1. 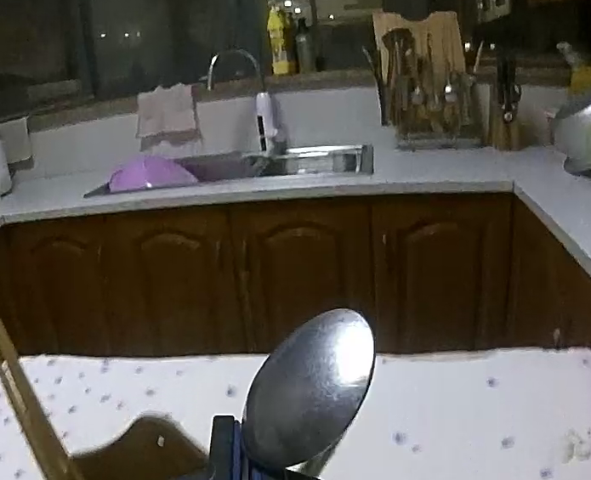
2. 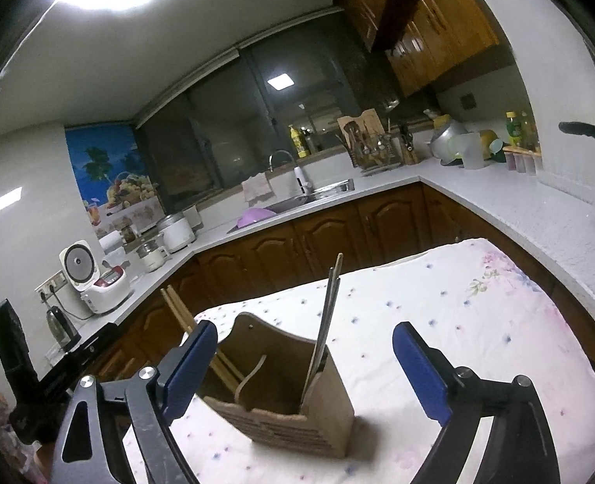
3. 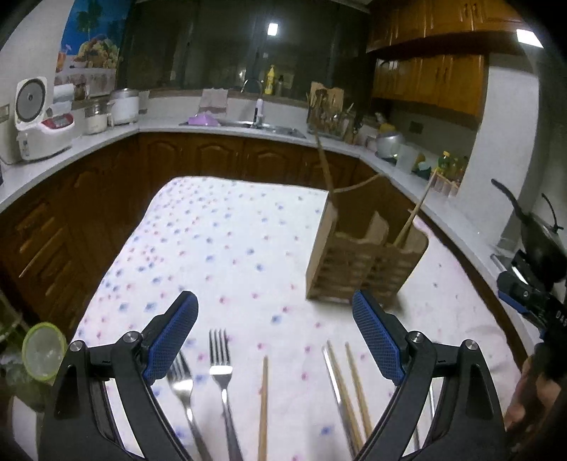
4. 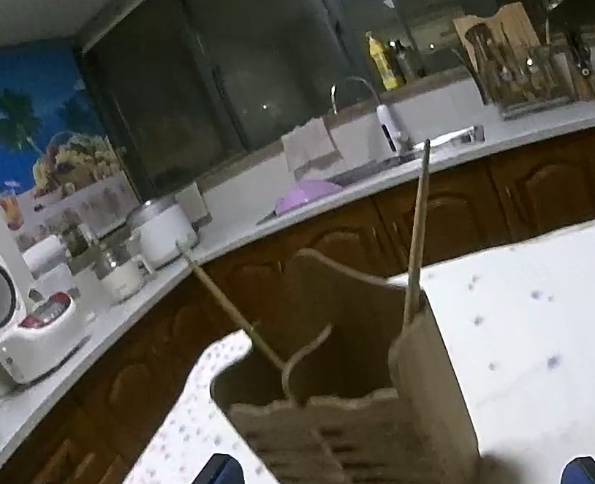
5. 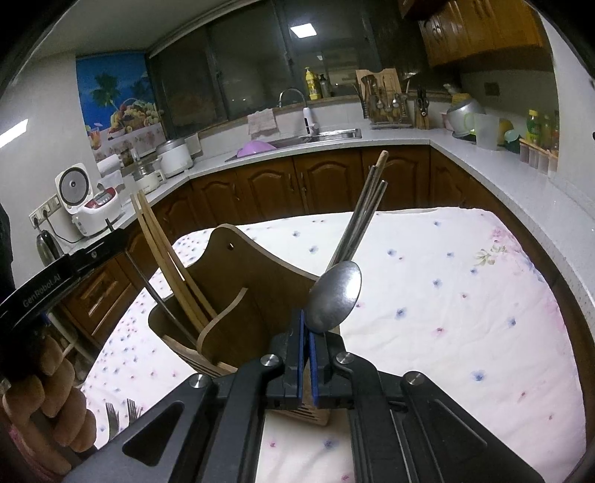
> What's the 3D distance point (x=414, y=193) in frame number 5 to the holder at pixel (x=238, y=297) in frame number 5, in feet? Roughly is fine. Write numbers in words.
Four feet.
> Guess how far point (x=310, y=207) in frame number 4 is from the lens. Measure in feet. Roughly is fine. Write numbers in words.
Five feet.
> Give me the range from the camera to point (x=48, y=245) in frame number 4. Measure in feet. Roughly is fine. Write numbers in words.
Six feet.
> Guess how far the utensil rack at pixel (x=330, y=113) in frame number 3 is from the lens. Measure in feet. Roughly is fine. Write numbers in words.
Five feet.
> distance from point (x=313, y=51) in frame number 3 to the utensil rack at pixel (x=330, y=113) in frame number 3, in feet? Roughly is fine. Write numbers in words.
Two feet.
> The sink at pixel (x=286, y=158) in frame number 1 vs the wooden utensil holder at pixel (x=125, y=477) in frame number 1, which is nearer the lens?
The wooden utensil holder.
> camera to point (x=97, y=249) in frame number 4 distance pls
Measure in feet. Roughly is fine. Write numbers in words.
Six feet.
